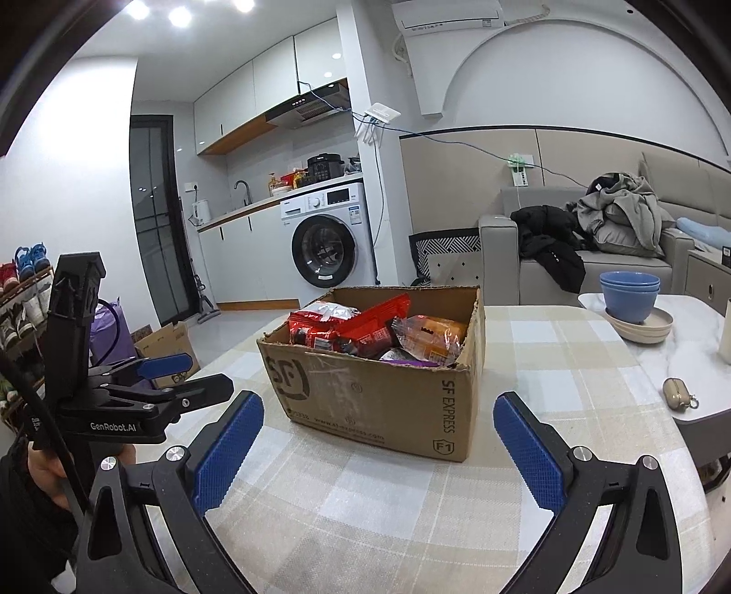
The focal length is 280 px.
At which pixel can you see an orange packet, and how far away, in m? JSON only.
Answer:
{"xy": [431, 337], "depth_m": 0.214}

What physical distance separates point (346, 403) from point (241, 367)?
28.9 cm

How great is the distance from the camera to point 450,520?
0.16 metres

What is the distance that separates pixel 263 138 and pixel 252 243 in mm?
1174

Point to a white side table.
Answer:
(684, 355)

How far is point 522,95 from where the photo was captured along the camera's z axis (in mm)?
1400

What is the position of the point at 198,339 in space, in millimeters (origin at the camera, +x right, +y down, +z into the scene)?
(-1469, 193, 1948)

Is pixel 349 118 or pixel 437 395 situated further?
pixel 349 118

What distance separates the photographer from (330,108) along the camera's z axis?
71.66 inches

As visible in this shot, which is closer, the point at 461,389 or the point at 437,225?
the point at 461,389

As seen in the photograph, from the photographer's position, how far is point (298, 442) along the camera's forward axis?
0.855 ft

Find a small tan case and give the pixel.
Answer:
(678, 393)

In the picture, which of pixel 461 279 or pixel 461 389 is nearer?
pixel 461 389

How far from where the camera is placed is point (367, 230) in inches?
65.97

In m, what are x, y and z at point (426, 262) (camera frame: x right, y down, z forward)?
(0.379, -0.419, 2.159)

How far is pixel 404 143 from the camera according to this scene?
187.8cm

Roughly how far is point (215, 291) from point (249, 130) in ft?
5.36

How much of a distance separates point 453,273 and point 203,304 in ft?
7.81

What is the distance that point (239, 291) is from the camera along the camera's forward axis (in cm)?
239.1

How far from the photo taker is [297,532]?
16.1 centimetres
